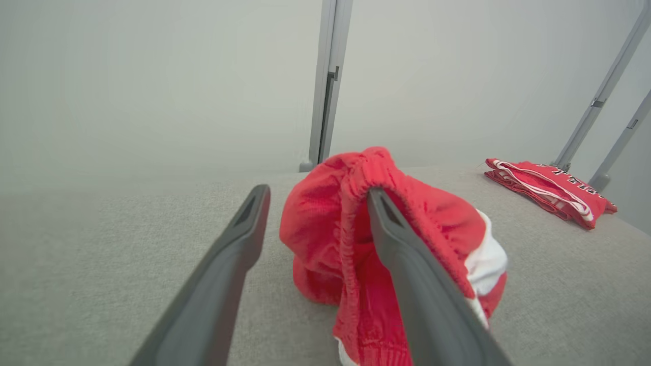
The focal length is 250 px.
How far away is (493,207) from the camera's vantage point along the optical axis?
384 millimetres

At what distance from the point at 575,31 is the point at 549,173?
0.62m

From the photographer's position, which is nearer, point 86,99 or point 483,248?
point 483,248

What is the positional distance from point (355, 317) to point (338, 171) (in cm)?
8.4

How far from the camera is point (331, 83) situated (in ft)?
2.12

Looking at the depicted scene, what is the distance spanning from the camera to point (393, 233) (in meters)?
0.08

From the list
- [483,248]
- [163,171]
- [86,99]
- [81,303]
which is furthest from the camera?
[163,171]

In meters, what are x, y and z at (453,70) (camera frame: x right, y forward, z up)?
(0.370, 0.704, 0.305)

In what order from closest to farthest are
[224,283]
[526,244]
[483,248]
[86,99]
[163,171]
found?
[224,283], [483,248], [526,244], [86,99], [163,171]

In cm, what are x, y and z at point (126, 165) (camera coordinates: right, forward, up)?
(-49.3, 60.6, 2.7)

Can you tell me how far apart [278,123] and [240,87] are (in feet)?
0.42

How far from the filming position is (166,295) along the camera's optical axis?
210 millimetres

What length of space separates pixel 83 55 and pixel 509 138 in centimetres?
124.5

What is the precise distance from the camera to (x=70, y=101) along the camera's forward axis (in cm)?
50.7

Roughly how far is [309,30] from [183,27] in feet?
0.87

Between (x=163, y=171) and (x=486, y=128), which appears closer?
(x=163, y=171)

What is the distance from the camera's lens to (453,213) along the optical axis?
0.14 meters

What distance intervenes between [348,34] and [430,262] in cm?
63.4

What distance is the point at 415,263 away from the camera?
6.9 cm

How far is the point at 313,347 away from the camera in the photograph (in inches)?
7.35

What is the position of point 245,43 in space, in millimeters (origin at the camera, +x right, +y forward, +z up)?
(-174, 541, 293)

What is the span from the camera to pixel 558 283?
0.870ft
